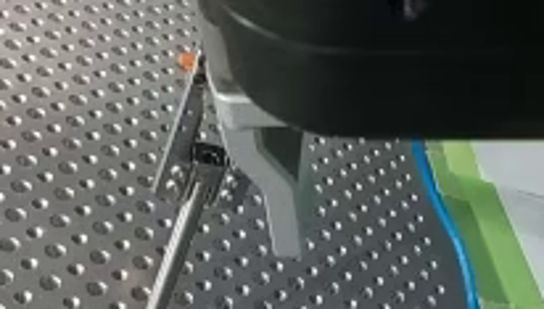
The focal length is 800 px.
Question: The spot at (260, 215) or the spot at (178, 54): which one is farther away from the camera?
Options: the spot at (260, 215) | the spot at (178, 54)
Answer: the spot at (178, 54)

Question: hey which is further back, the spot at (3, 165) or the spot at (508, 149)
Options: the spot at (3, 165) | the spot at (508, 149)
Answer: the spot at (508, 149)

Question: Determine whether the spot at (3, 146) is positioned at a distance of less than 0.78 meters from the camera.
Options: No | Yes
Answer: Yes

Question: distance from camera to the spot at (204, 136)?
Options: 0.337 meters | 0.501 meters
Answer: 0.501 meters

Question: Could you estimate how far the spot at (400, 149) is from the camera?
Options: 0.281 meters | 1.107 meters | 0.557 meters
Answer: 0.557 meters

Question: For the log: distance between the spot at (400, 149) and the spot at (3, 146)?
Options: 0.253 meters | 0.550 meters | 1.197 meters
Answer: 0.253 meters

